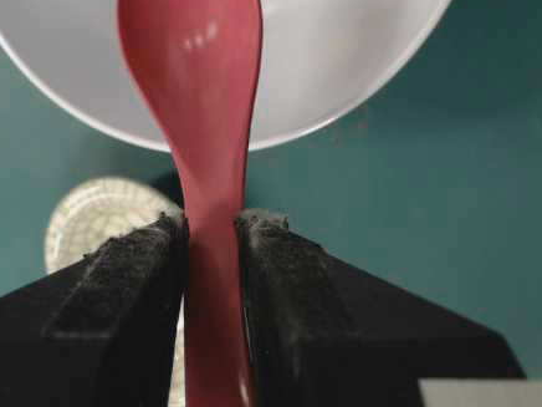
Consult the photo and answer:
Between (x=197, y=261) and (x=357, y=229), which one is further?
(x=357, y=229)

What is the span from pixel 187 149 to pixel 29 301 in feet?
0.242

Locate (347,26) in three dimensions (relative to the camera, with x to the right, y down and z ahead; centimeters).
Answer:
(2.4, -5.5, 25.3)

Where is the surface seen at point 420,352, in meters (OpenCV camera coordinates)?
(0.016, 0.016, 0.085)

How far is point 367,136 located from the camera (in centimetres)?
29.1

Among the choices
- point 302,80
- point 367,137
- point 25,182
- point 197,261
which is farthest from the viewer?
point 25,182

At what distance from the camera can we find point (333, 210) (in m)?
0.300

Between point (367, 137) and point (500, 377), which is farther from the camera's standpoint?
point (367, 137)

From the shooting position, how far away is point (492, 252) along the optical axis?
289mm

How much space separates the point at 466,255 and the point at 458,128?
45mm

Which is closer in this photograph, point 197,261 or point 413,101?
point 197,261

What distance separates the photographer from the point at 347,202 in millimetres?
298

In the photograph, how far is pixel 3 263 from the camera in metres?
0.340

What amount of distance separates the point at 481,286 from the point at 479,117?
60 mm

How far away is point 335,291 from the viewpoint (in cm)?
10.4

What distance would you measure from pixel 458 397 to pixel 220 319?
0.082 metres

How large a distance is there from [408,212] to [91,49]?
0.125 m

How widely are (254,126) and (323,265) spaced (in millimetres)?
128

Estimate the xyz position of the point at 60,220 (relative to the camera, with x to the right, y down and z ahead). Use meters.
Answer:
(-0.078, 0.006, 0.294)

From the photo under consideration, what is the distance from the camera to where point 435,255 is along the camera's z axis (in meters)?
0.294

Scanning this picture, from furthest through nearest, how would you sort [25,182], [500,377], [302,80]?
[25,182], [302,80], [500,377]

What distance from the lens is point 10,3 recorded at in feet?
0.801

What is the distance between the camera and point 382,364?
8.4 centimetres
